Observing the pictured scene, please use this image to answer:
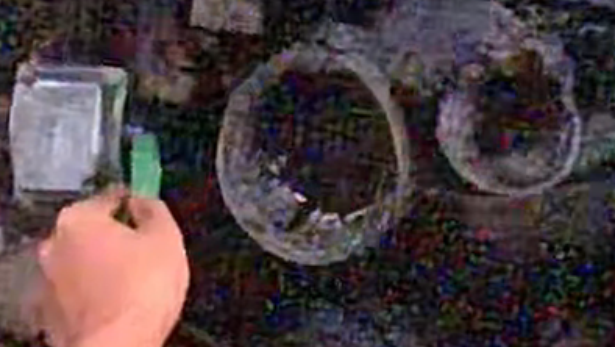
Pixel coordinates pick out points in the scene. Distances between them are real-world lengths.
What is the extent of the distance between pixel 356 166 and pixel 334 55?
68 mm

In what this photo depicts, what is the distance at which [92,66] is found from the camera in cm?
78.5

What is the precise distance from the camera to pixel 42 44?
788 mm

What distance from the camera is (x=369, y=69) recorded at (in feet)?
2.358

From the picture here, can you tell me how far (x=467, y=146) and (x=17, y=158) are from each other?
28.8 centimetres

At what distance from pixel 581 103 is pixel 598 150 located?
1.17 inches

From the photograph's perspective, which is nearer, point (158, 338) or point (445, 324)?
point (158, 338)

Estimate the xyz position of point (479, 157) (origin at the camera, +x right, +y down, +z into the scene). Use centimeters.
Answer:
(10.4, -1.0, 72.3)

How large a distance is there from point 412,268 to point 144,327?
0.653ft

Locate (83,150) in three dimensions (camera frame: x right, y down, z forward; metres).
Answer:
(-0.141, -0.015, 0.788)

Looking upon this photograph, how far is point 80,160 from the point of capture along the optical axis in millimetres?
788

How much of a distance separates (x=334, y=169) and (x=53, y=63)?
196 millimetres

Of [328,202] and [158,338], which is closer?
[158,338]

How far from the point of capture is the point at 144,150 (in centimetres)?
78.0

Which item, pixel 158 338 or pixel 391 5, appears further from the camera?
pixel 391 5

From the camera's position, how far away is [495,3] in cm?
70.2

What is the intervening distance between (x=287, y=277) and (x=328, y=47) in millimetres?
142

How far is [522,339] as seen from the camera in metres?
0.721

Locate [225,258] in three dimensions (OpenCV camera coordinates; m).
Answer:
(-0.049, 0.052, 0.751)

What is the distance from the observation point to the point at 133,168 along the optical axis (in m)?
0.781

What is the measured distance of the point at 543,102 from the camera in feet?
2.338
